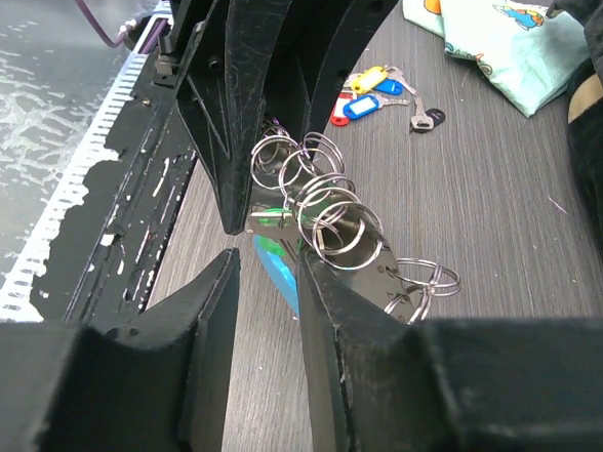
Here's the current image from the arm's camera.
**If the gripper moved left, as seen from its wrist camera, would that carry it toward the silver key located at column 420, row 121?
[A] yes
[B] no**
B

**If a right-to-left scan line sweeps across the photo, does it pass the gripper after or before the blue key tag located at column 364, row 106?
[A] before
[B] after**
B

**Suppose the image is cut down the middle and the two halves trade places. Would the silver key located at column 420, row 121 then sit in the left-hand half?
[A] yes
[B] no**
A

